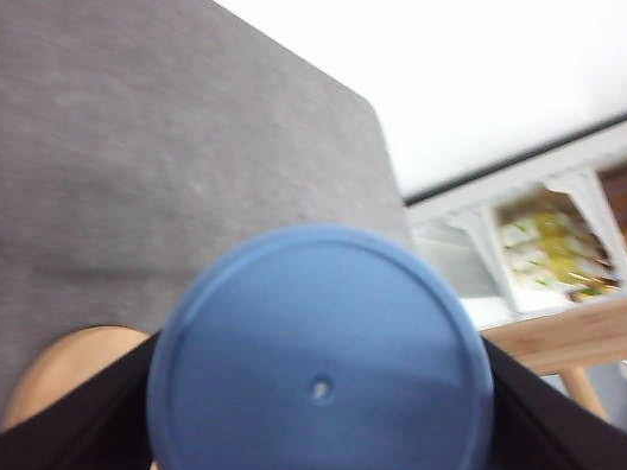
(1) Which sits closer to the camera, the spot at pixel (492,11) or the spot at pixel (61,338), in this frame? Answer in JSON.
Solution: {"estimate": "spot at pixel (61,338)"}
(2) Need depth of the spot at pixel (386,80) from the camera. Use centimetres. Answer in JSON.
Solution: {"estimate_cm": 100.9}
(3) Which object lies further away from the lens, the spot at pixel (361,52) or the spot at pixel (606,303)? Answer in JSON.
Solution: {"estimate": "spot at pixel (361,52)"}
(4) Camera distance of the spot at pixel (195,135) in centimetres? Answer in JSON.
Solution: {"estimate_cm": 58.6}
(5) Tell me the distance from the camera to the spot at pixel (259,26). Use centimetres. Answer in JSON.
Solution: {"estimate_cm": 78.6}
